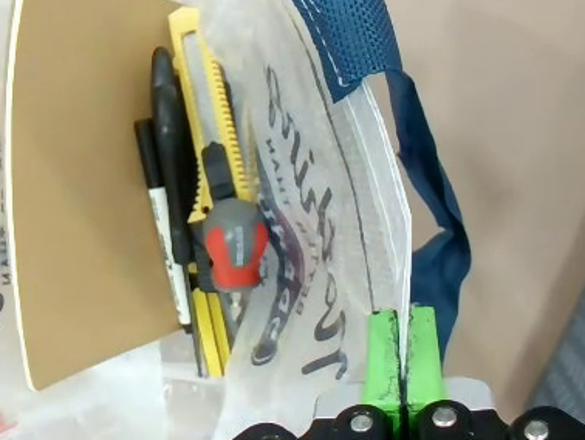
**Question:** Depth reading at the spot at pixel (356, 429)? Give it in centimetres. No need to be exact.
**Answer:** about 10 centimetres

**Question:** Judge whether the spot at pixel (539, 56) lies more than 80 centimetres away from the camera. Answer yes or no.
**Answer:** no

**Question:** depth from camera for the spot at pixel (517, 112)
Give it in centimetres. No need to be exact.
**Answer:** about 37 centimetres

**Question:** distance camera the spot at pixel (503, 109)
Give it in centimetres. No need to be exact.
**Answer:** about 37 centimetres

